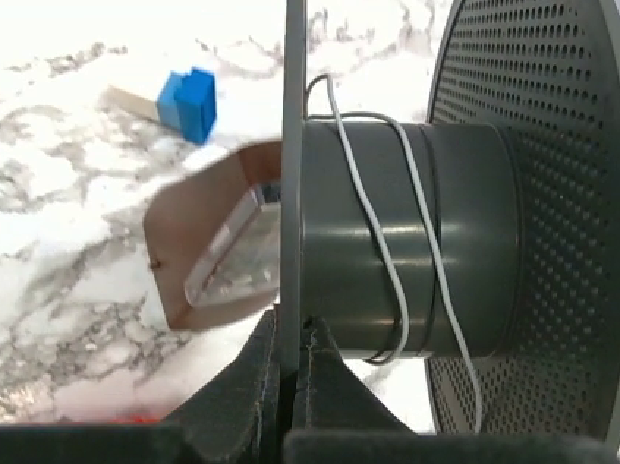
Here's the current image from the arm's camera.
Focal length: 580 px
From the camera, the point at (63, 173) is more distant than the point at (214, 426) by 0.386m.
The point at (220, 163) appears at a camera distance of 0.329m.
Between the point at (123, 117) and the point at (378, 328), the more distant from the lens is the point at (123, 117).
